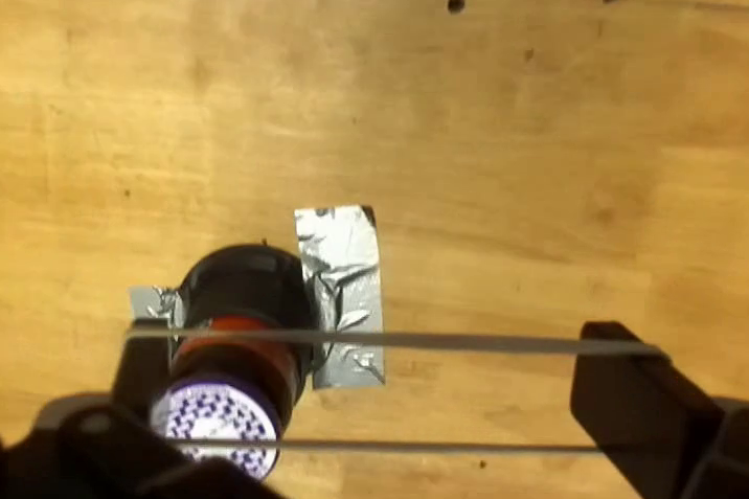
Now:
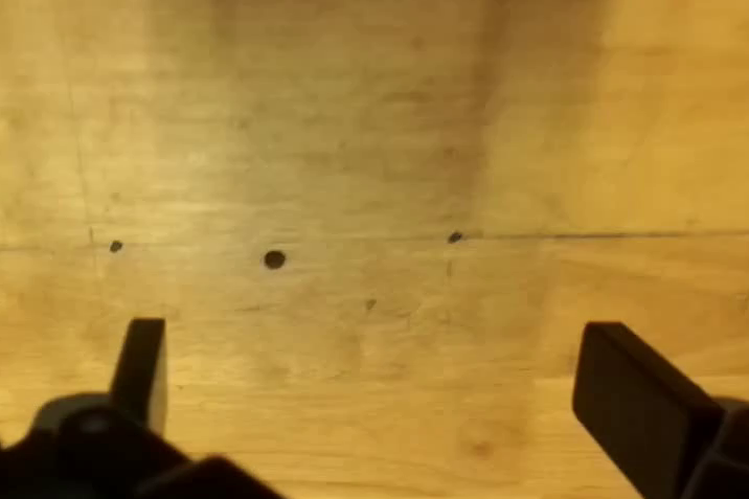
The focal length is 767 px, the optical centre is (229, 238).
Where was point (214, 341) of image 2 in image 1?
[390, 78]
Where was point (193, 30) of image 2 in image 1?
out of view
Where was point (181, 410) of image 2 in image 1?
[350, 144]
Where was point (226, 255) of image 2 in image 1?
out of view
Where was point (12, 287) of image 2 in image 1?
[238, 8]
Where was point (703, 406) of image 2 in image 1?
on the gripper
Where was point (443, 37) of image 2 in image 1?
out of view
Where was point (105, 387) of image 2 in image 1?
[290, 117]
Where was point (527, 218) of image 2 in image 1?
out of view
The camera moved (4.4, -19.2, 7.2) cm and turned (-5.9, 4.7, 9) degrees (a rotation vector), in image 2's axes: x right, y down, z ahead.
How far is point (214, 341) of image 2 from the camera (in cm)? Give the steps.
Match in image 1: (390, 78)
Lens distortion: small
With the camera's turn undone = (390, 78) rotated by (5.9, -4.7, -9) degrees = (296, -23)
Shift in y = -23 - 341 = -364 px
Pixels from centre = -23 - 238 = -261 px
Depth = (focal length × move down - pixels from centre × move ahead) / shift = (767 × (-19.2) - (-261) × 7.2) / (-364) = (-14726.4 - (-1879.2)) / (-364) = -12847.2 / (-364) = 35.3 cm
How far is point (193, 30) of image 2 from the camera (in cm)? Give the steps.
Match in image 1: out of view, so can't triangulate
Depth by eye ≈ 28.4 cm
